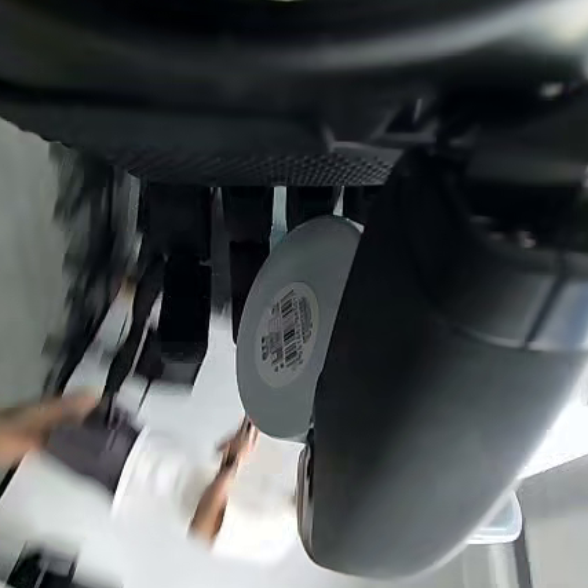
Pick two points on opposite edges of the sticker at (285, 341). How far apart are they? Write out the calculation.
Actual size ≈ 2.7 cm
Opposite edges: (275, 387), (298, 284)
Apparent size = √((298 − 275)² + (387 − 284)²) = 106 px
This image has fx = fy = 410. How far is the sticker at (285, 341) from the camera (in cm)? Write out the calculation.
Depth = focal length × actual size ÷ apparent size = 410 × 2.7 ÷ 106 = 10.4 cm
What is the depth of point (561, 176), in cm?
4.4
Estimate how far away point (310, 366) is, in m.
0.095
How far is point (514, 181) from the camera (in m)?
0.045
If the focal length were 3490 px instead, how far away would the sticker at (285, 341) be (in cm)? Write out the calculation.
Depth = focal length × actual size ÷ apparent size = 3490 × 2.7 ÷ 106 = 88.9 cm
